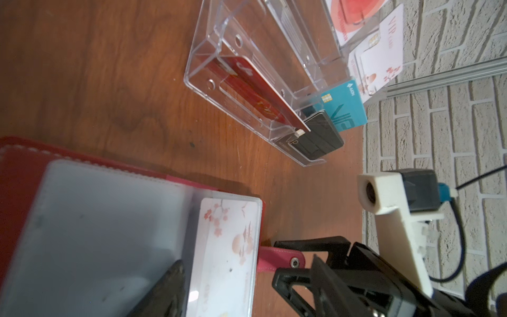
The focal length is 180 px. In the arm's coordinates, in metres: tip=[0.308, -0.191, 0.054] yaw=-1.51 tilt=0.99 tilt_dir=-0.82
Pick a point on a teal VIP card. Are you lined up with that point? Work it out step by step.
Teal VIP card: at (342, 103)
Where the gripper would land if lowered straight down: (215, 254)
Offset right in the image ≈ 0.126 m
Offset up in the image ≈ 0.120 m
Image right, in the arm's axes = (cos(yaw), sin(yaw)) = (cos(-1.51), sin(-1.51)) = (0.061, -0.998)
Image up, in the arm's axes = (-sin(yaw), cos(yaw)) = (0.998, 0.061)
Move = offset right × image right + offset up × image up = 0.126 × (0.061, -0.998) + 0.120 × (0.998, 0.061) = (0.127, -0.118) m
Target = tip + move = (0.308, -0.191) + (0.127, -0.118) = (0.435, -0.309) m
Distance to move = √(0.127² + (-0.118)²) = 0.173 m
Lined up (within 0.02 m)? 0.173 ≥ 0.02, so no
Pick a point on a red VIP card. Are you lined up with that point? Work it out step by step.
Red VIP card: at (247, 80)
Where the gripper would land if lowered straight down: (215, 254)
Offset right in the image ≈ 0.006 m
Offset up in the image ≈ 0.102 m
Image right, in the arm's axes = (cos(yaw), sin(yaw)) = (cos(-1.51), sin(-1.51)) = (0.061, -0.998)
Image up, in the arm's axes = (-sin(yaw), cos(yaw)) = (0.998, 0.061)
Move = offset right × image right + offset up × image up = 0.006 × (0.061, -0.998) + 0.102 × (0.998, 0.061) = (0.102, 0.000) m
Target = tip + move = (0.308, -0.191) + (0.102, 0.000) = (0.410, -0.191) m
Distance to move = √(0.102² + 0.000²) = 0.102 m
Lined up (within 0.02 m)? 0.102 ≥ 0.02, so no
